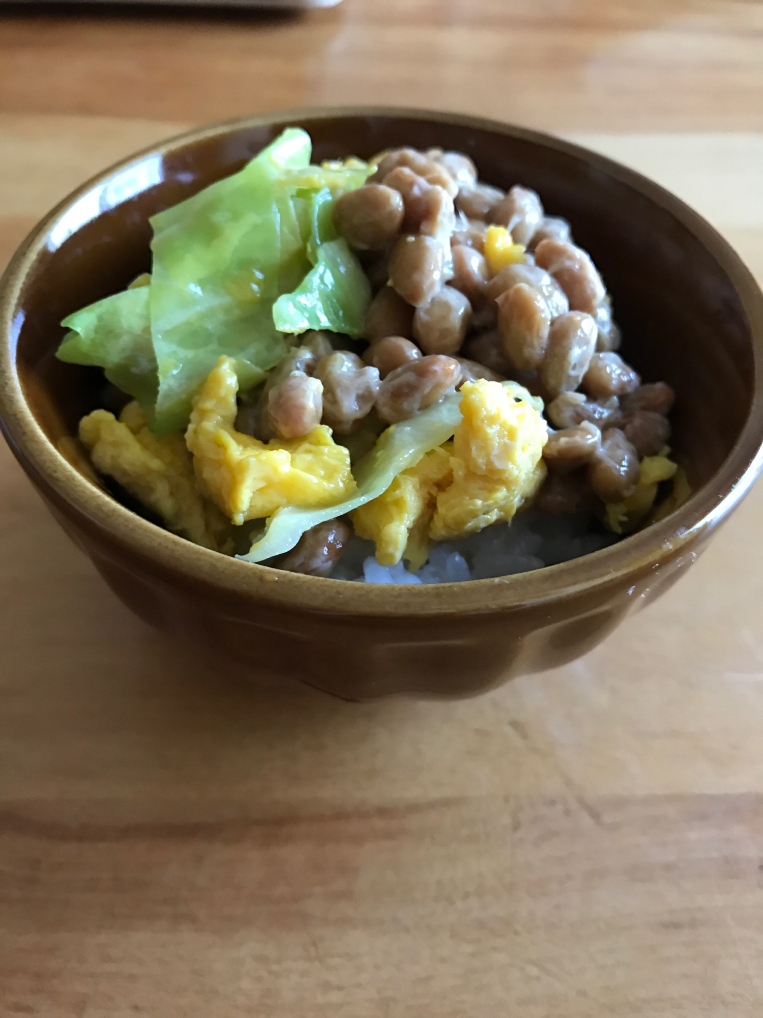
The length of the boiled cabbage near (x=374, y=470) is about 46mm.
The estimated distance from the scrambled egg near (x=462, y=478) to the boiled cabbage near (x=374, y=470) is 12mm.
